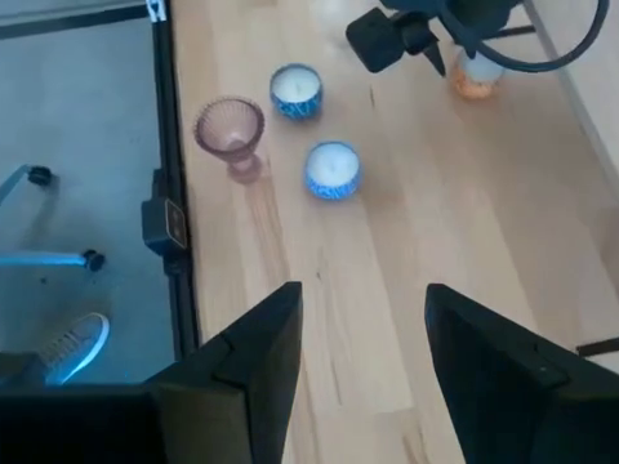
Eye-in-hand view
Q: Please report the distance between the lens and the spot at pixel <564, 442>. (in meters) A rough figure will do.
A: 0.05
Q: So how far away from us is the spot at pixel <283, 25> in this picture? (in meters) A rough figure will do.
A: 0.56
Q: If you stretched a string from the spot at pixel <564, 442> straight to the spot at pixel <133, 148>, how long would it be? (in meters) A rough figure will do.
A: 1.57
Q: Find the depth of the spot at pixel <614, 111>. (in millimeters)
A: 325
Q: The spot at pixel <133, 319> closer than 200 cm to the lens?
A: yes
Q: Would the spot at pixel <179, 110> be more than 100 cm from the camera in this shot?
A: no
